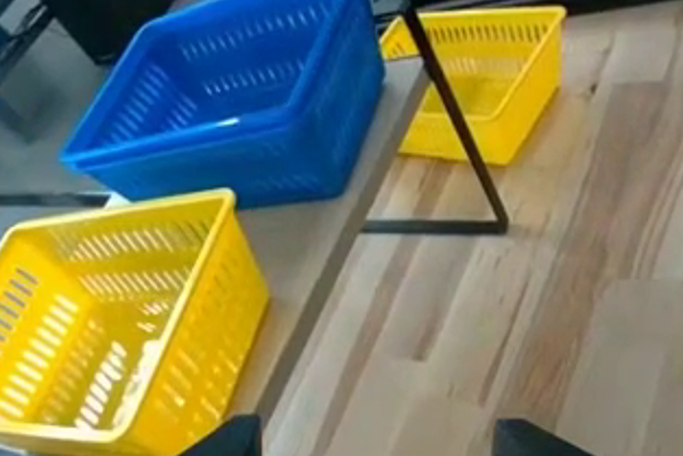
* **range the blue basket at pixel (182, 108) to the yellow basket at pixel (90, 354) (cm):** 16.2
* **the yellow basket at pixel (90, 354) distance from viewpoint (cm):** 39.1
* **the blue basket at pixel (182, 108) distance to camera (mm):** 435
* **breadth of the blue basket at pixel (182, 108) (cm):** 16.7
